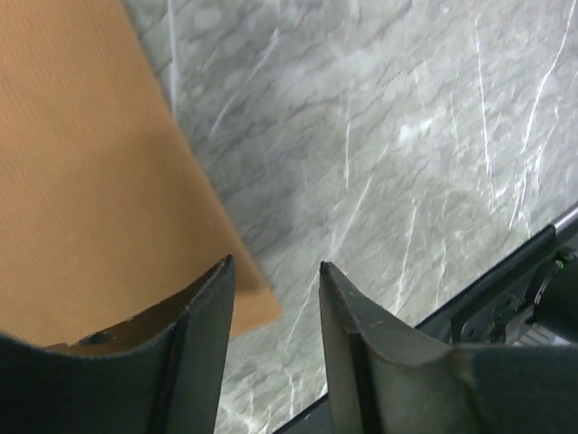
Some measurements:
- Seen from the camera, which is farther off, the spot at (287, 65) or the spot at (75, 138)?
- The spot at (287, 65).
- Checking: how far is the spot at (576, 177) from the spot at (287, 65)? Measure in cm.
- About 26.3 centimeters.
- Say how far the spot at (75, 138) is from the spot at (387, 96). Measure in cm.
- About 12.9 centimeters.
